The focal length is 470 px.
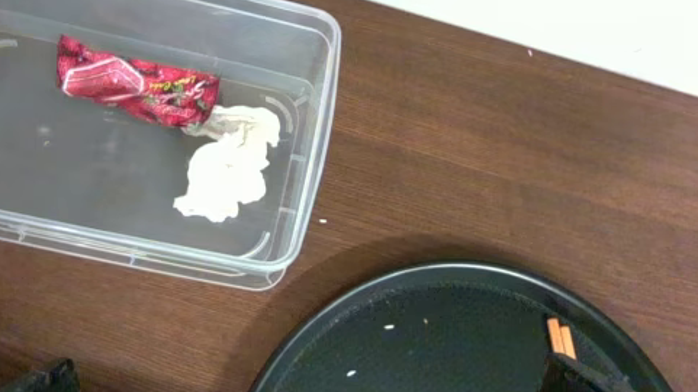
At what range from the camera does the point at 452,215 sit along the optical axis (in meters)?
0.418

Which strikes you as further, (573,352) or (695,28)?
(695,28)

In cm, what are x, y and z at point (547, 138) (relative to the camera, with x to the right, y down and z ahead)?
(18.8, -5.4, 46.5)

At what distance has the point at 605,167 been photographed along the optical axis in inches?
18.34

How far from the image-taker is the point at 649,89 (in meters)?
0.508

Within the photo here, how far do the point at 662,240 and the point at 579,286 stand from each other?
0.333 feet

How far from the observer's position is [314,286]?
0.374 m

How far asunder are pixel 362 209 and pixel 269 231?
0.082 metres

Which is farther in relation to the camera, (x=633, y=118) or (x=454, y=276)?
(x=633, y=118)

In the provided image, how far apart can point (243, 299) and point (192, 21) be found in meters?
0.222

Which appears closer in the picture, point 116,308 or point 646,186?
point 116,308

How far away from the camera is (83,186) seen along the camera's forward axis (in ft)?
1.186

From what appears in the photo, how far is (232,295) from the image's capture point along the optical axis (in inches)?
14.12

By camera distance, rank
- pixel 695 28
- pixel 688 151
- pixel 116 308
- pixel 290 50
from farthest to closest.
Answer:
pixel 688 151, pixel 695 28, pixel 290 50, pixel 116 308

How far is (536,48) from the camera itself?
497mm

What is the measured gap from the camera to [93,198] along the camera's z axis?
1.181ft

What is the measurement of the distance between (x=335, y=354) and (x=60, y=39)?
341 mm

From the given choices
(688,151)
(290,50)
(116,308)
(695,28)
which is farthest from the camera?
(688,151)

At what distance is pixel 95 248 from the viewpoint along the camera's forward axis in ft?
1.144

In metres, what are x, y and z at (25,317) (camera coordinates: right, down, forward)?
(-0.238, 0.089, 0.324)

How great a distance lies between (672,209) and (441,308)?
0.841ft

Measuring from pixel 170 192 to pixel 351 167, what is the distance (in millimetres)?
154

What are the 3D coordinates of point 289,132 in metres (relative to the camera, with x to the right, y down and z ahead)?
(-0.052, -0.055, 0.409)
